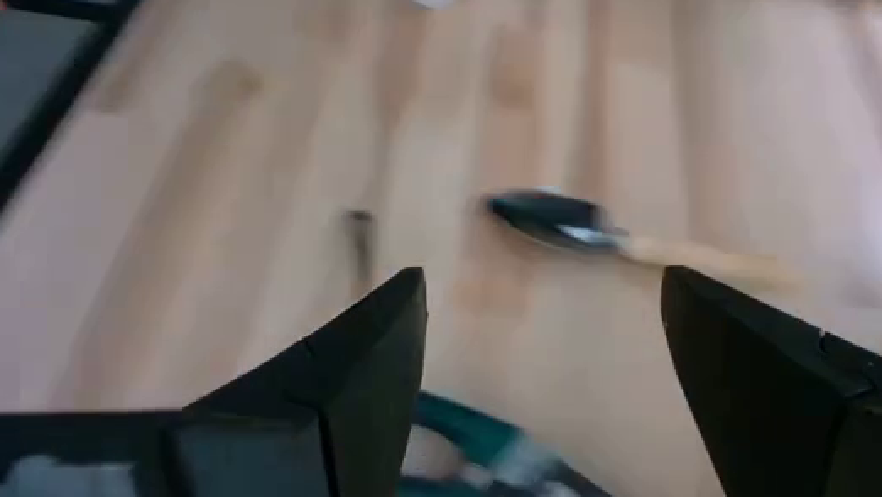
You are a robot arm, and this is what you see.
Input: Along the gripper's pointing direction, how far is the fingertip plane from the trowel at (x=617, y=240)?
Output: 18.3 cm
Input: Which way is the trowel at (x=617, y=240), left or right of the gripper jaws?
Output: right
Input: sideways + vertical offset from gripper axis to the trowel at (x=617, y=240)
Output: 5.2 cm right, 7.1 cm down
